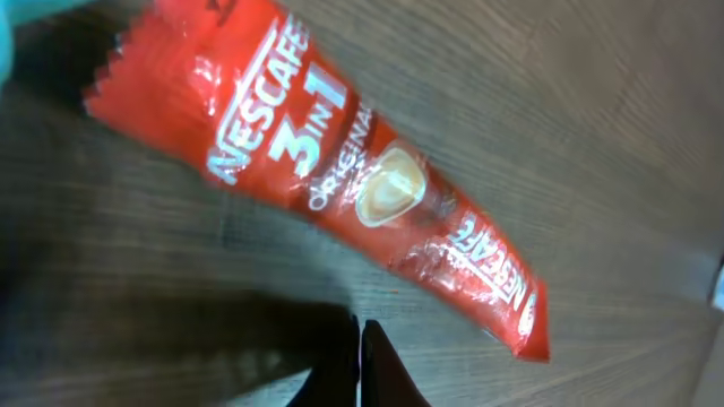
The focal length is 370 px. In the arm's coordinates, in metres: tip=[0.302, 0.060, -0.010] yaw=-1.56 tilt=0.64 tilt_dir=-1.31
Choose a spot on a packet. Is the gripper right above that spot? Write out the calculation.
Packet: pixel (220, 88)
Spot straight below the gripper: (349, 329)
Offset right in the picture: about -0.029 m
Offset up in the picture: about 0.061 m
Picture right, in the arm's axes = (cos(yaw), sin(yaw)) = (cos(-1.56), sin(-1.56)) = (0.011, -1.000)
Picture up, in the arm's axes = (-sin(yaw), cos(yaw)) = (1.000, 0.011)
Move = offset right * picture right + offset up * picture up = -0.029 * (0.011, -1.000) + 0.061 * (1.000, 0.011) = (0.061, 0.030) m
Goal = tip + move = (0.302, 0.060) + (0.061, 0.030) = (0.363, 0.090) m
Length of the move = sqrt(0.061^2 + 0.030^2) = 0.068 m
Lined up (within 0.02 m)? 0.068 >= 0.02, so no
